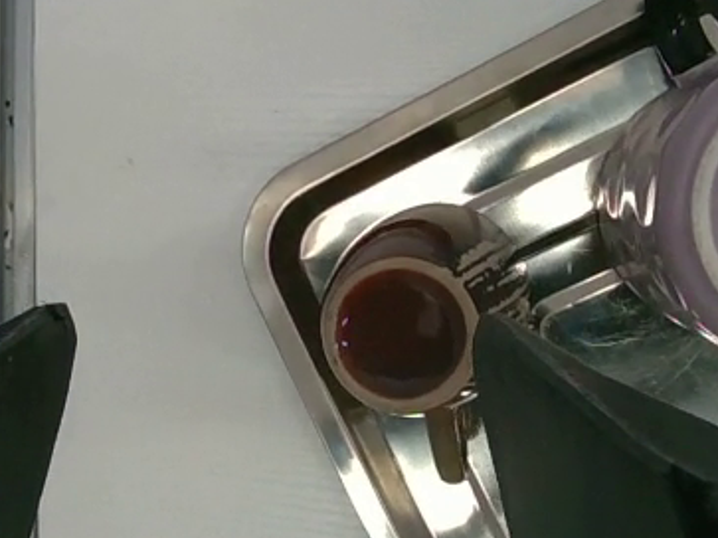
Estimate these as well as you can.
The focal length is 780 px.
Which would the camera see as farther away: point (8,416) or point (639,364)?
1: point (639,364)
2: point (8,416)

1: point (639,364)

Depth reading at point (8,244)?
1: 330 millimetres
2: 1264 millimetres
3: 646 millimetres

1: 330 millimetres

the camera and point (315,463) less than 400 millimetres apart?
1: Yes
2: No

1: Yes

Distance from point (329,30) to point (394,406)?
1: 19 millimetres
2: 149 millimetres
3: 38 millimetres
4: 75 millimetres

2: 149 millimetres

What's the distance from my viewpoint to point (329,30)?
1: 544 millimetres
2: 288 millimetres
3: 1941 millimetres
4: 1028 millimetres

2: 288 millimetres

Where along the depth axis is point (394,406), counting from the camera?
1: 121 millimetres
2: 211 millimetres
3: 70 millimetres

2: 211 millimetres

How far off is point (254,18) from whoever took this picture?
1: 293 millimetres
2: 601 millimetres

1: 293 millimetres

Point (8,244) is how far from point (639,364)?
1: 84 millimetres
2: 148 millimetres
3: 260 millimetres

3: 260 millimetres

